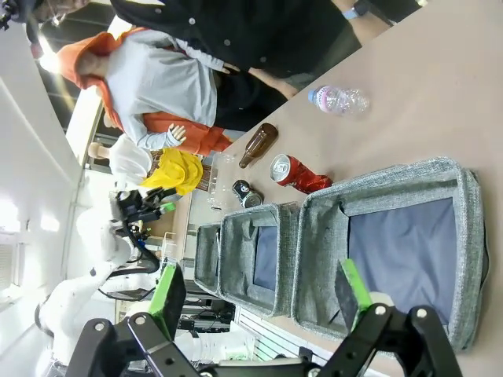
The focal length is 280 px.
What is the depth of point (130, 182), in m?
2.527
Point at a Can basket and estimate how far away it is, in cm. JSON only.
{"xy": [377, 184], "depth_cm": 34.9}
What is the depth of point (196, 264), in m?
1.040
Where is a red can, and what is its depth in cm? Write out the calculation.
Position in the image: (299, 175)
Edge pixels: (296, 189), (304, 165)
Size in the image = √((304 - 296)² + (189 - 165)²) = 25 px
Real size ≈ 4.6 cm
Distance = focal length · real size / size in the image = 280 · 4.6 / 25 = 51.5 cm
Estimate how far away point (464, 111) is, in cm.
29.3
